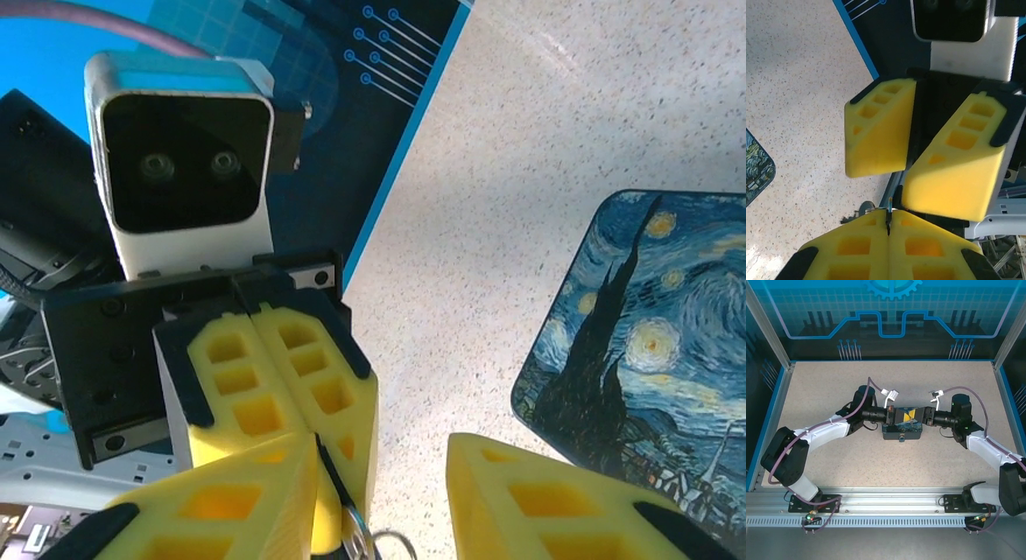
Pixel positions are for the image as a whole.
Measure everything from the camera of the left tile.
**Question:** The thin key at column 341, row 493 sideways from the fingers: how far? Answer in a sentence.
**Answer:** In the left-right direction, the thin key at column 341, row 493 is displaced from the claw by 0.3 inches left.

